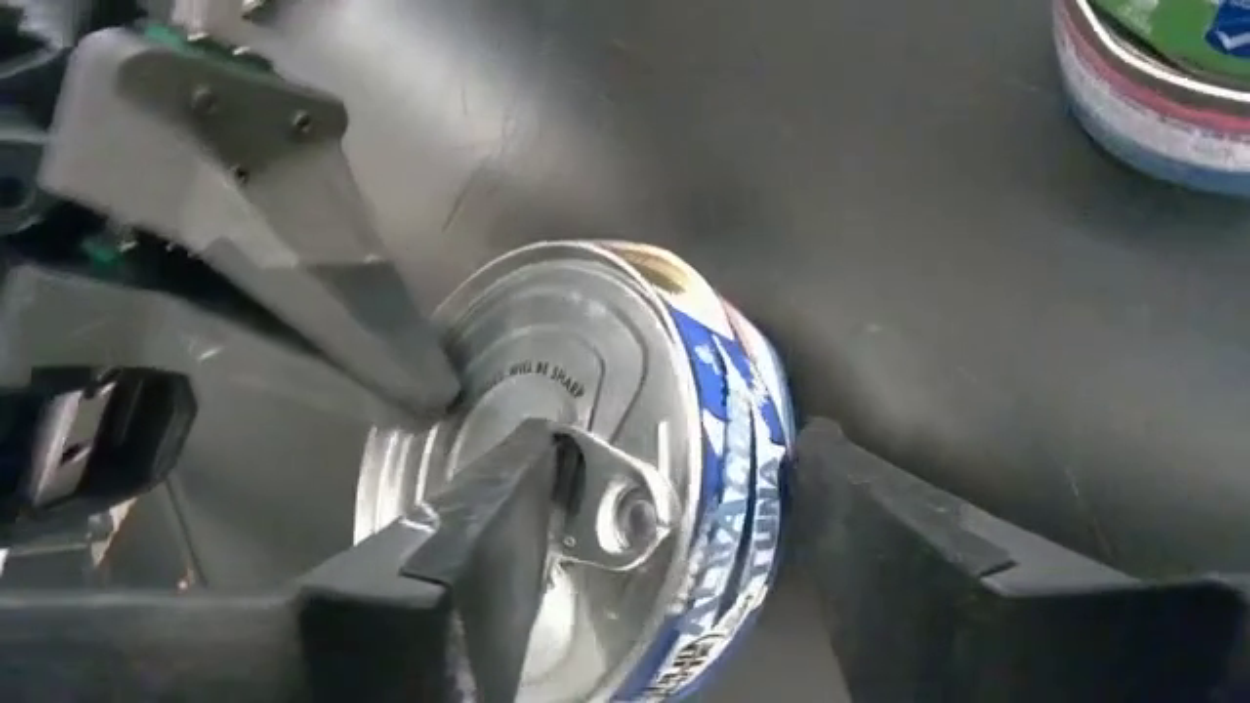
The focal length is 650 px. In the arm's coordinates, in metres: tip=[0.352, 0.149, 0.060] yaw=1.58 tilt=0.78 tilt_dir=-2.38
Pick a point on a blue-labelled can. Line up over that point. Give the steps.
Blue-labelled can: at (645, 487)
Where the gripper would land: (693, 461)
Offset right in the image ~ -0.003 m
Offset up in the image ~ -0.004 m
Image right, in the arm's axes = (cos(yaw), sin(yaw)) = (cos(1.58), sin(1.58)) = (-0.009, 1.000)
Image up, in the arm's axes = (-sin(yaw), cos(yaw)) = (-1.000, -0.009)
Move = offset right * image right + offset up * image up = -0.003 * (-0.009, 1.000) + (-0.004) * (-1.000, -0.009) = (0.004, -0.003) m
New position = tip + move = (0.352, 0.149) + (0.004, -0.003) = (0.356, 0.146) m
Length of the move = sqrt(0.004**2 + (-0.003)**2) = 0.005 m
Already lined up (within 0.02 m)? 0.005 < 0.02, so yes
